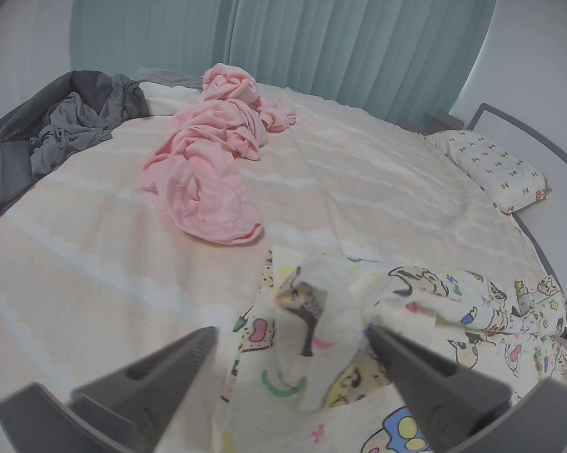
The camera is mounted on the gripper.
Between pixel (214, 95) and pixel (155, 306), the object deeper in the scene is pixel (214, 95).
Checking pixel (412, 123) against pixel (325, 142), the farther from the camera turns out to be pixel (412, 123).
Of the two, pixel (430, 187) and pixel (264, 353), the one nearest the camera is pixel (264, 353).
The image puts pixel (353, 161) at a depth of 29 cm.
